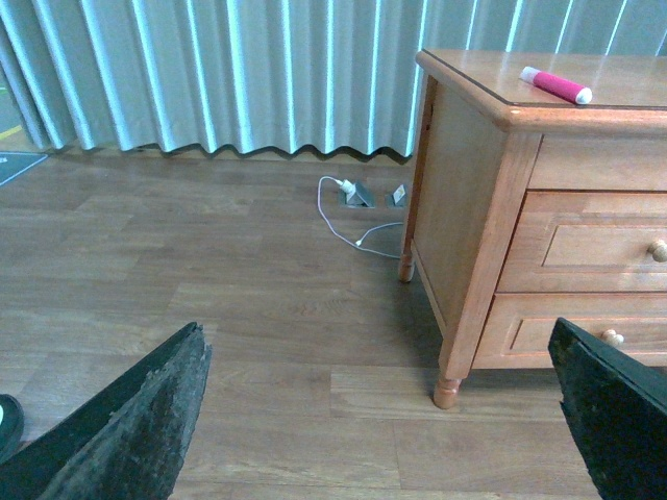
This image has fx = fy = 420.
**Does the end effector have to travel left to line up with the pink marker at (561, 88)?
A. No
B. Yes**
A.

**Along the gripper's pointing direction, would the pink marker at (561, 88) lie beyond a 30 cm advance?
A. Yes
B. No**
A.

